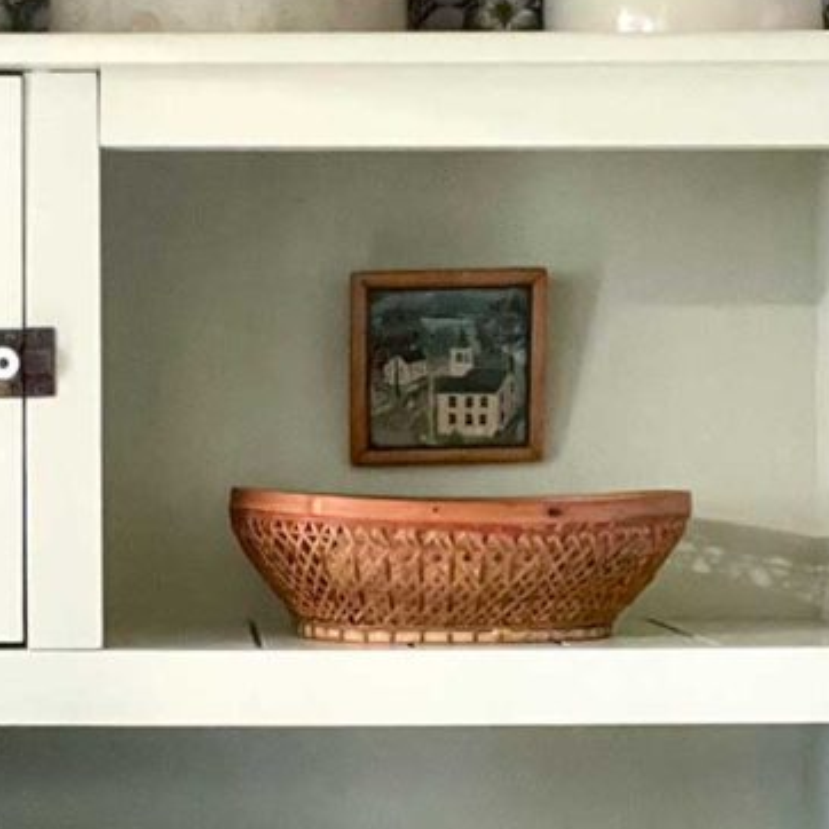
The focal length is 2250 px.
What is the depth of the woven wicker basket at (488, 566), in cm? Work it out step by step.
Edge pixels: (230, 526), (688, 529)
Actual span ≈ 36.5 cm
Span in pixels = √((688 − 230)² + (529 − 526)²) = 458 px
Distance from the camera = focal length × actual span ÷ span in pixels = 2250 × 36.5 ÷ 458 = 179.3 cm
